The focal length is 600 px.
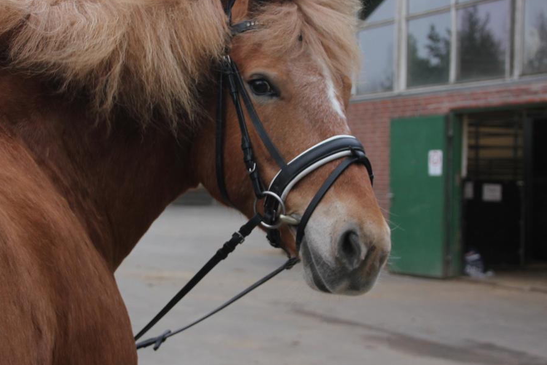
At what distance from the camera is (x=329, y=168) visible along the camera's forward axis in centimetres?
186

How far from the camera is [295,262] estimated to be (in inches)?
83.4

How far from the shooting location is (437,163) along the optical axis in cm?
991

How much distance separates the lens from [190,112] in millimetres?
2028

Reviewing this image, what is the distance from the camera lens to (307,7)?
6.86ft

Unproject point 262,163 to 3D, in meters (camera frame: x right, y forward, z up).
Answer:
(-0.04, 1.98, 0.06)

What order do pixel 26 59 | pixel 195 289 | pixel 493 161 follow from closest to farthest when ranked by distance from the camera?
pixel 26 59 → pixel 195 289 → pixel 493 161

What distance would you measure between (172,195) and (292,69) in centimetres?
70

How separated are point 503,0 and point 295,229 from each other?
8.49 metres

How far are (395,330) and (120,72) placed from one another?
18.7ft

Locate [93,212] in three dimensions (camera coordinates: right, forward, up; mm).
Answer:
(-603, 2003, -100)

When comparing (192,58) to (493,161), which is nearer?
(192,58)

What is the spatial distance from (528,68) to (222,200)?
25.8 ft

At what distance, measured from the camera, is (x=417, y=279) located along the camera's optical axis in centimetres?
1025

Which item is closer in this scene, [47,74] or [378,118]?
[47,74]

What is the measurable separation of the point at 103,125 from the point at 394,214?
26.0ft

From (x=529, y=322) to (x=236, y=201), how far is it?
6.37 meters

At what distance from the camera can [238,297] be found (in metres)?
2.51

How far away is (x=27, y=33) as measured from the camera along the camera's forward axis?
1903 millimetres

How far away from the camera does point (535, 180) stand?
12.7 metres

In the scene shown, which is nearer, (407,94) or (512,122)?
(407,94)

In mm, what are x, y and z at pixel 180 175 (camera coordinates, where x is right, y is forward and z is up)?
(-352, 2271, 27)

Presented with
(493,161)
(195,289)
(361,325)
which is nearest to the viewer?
(361,325)
